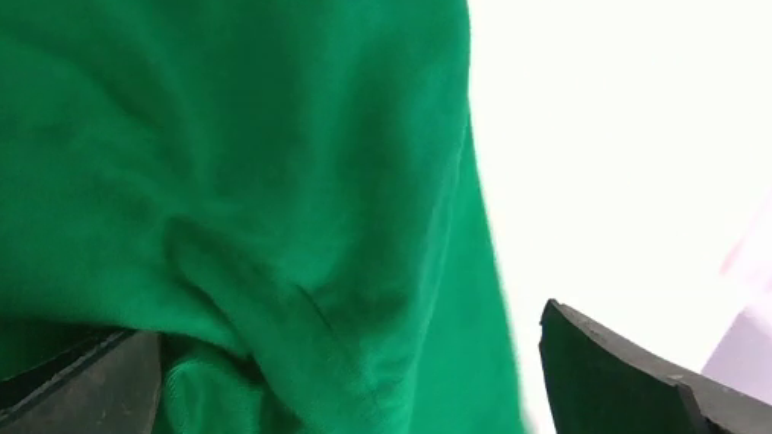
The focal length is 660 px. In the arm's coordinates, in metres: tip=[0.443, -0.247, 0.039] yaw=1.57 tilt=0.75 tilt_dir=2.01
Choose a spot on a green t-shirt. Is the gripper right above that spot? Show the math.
Green t-shirt: pixel (84, 90)
Going straight down, the gripper lands at: (309, 288)
Offset right in the picture ≈ -0.039 m
Offset up in the picture ≈ 0.056 m
Picture right, in the arm's axes = (cos(yaw), sin(yaw)) = (cos(1.57), sin(1.57)) = (0.001, 1.000)
Picture up, in the arm's axes = (-sin(yaw), cos(yaw)) = (-1.000, 0.001)
Move = offset right * picture right + offset up * picture up = -0.039 * (0.001, 1.000) + 0.056 * (-1.000, 0.001) = (-0.056, -0.039) m
New position = tip + move = (0.443, -0.247) + (-0.056, -0.039) = (0.387, -0.286) m
Length of the move = sqrt((-0.056)^2 + (-0.039)^2) = 0.068 m
Lined up (within 0.02 m)? 0.068 >= 0.02, so no
